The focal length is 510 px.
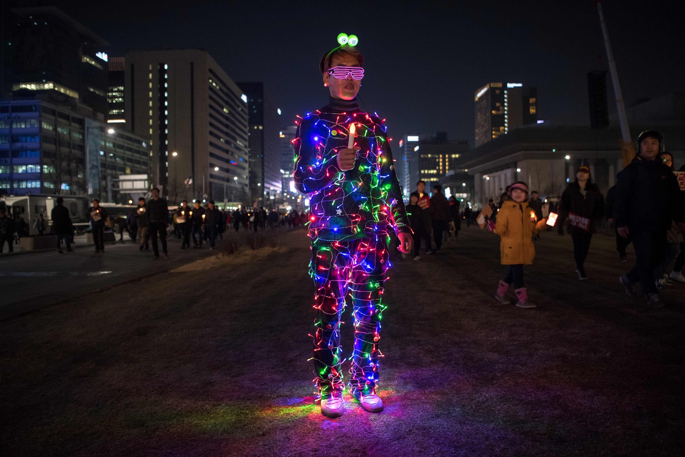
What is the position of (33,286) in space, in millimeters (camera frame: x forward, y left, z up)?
(9281, 5672, -1056)

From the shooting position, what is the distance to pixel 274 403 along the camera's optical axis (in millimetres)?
3141

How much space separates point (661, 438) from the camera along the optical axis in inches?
99.7

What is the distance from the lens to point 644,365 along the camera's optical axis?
3689 millimetres

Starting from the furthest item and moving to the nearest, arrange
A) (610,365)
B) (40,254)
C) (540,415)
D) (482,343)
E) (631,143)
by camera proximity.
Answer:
(631,143), (40,254), (482,343), (610,365), (540,415)

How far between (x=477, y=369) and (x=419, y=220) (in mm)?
9627

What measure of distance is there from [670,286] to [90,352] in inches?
295

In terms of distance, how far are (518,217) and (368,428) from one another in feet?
13.7

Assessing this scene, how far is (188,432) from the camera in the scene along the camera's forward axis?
274 centimetres

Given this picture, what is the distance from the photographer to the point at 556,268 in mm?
10305

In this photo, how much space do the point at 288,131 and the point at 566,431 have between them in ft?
11.0

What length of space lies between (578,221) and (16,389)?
7.75 meters

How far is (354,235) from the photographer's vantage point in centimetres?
303

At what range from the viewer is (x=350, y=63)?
325 cm

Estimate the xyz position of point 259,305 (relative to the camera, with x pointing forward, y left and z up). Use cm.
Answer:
(682, 111, -103)

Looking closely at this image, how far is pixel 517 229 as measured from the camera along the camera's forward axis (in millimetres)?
6203

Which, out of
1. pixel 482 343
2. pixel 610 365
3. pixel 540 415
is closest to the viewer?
pixel 540 415

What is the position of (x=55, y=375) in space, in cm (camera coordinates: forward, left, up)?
(388, 220, -112)

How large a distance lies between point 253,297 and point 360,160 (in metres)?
4.86

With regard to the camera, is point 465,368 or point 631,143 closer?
point 465,368

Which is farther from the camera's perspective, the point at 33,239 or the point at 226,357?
the point at 33,239

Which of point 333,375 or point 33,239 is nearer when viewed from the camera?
point 333,375

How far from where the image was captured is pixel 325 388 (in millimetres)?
3037
